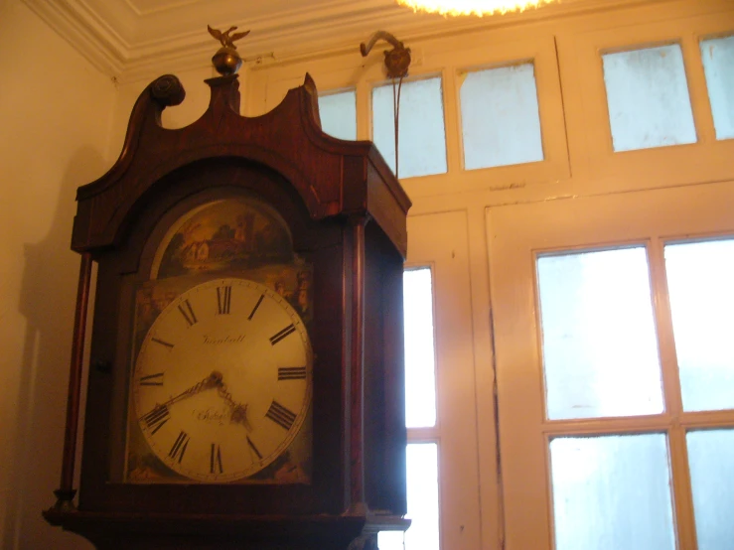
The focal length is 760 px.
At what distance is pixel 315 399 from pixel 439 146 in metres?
0.82

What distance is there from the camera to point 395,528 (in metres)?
1.20

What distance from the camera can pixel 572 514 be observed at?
4.71 feet

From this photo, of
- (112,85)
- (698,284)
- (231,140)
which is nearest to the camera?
(231,140)

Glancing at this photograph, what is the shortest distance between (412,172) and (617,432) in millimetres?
717

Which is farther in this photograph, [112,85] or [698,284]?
[112,85]

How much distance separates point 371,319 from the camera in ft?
4.22

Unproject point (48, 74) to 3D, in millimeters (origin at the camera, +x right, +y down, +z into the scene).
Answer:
(-713, -448, 1705)

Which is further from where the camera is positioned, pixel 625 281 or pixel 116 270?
pixel 625 281

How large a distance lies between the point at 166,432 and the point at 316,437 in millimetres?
259

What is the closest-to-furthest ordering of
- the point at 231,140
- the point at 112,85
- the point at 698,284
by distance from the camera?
the point at 231,140 → the point at 698,284 → the point at 112,85

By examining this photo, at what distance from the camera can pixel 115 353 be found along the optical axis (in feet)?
4.15

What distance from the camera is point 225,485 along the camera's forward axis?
114 cm

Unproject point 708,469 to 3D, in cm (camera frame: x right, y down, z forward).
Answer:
(63, 36, 140)

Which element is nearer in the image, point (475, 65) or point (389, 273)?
point (389, 273)

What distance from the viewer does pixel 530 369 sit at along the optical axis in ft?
4.96

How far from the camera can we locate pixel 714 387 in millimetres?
1438

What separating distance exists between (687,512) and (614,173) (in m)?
0.68

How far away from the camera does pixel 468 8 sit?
4.50 feet

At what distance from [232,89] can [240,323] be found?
42 cm

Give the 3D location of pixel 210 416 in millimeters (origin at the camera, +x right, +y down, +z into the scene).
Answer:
(-244, 220, 1187)

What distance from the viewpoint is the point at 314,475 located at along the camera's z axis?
3.61 ft

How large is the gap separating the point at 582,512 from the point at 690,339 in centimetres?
40
